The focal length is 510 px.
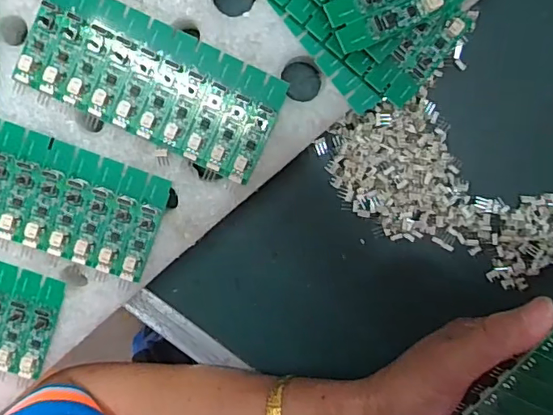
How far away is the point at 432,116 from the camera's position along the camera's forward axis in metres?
0.319

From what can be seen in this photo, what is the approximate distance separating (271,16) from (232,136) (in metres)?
0.069

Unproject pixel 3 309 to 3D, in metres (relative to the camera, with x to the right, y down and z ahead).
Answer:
(-0.157, 0.059, 0.296)

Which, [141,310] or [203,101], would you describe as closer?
[203,101]

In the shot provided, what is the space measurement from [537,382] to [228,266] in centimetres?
19.0

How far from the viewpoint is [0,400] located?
12.13 inches

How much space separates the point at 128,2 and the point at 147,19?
0.013 meters

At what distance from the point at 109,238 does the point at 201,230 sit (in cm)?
5.2

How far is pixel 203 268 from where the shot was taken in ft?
1.093

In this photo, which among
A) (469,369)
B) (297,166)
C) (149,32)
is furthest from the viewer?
(297,166)

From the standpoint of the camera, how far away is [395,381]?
0.268 m

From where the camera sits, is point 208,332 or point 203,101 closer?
point 203,101

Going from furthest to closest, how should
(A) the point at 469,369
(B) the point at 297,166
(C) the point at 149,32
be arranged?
(B) the point at 297,166 → (C) the point at 149,32 → (A) the point at 469,369

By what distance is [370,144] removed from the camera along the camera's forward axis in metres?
0.313

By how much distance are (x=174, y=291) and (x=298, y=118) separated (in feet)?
0.458

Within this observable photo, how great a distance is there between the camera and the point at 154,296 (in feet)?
1.099

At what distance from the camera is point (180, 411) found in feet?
1.009

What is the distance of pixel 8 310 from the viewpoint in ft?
0.974

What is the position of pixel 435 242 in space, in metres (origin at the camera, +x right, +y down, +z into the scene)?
(0.104, 0.023, 0.331)

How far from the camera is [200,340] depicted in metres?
0.340

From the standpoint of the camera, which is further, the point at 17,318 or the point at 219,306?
the point at 219,306

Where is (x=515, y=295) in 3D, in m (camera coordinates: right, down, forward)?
(0.159, 0.059, 0.336)

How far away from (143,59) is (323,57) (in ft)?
0.326
